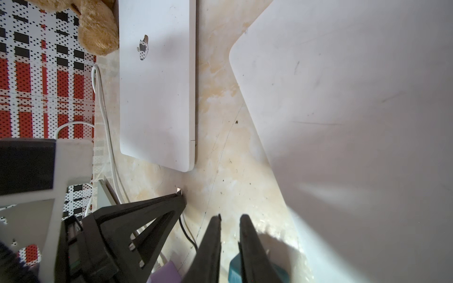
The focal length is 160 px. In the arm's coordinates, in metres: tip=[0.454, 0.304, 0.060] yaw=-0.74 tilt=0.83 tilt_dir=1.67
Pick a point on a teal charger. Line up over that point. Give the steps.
Teal charger: at (235, 270)
Spot straight below the gripper: (264, 207)
Error right in the picture ~ -0.013 m
Error up in the picture ~ -0.040 m
Picture right, in the arm's axes = (cos(yaw), sin(yaw)) = (cos(-0.74), sin(-0.74)) = (0.738, -0.674)
Picture up, in the arm's axes = (-sin(yaw), cos(yaw)) = (0.674, 0.738)
Move = error right * picture right + error up * picture up = -0.013 * (0.738, -0.674) + (-0.040) * (0.674, 0.738) = (-0.037, -0.021) m
Goal = tip + move = (0.454, 0.304) + (-0.037, -0.021) = (0.417, 0.283) m
Distance to move = sqrt((-0.037)**2 + (-0.021)**2) = 0.043 m
Already lined up (within 0.02 m)? 0.043 >= 0.02, so no
